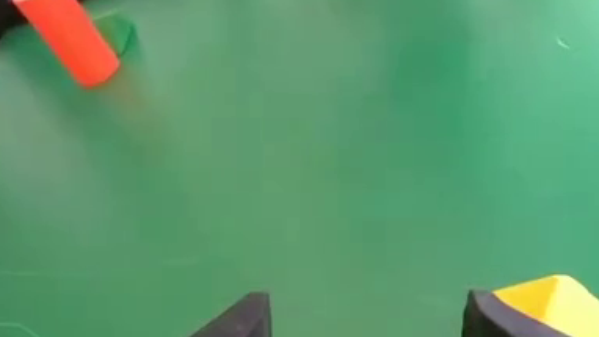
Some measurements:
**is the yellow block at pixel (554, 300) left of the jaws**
no

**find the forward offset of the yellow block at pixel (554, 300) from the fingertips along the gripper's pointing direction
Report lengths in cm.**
1.0 centimeters ahead.

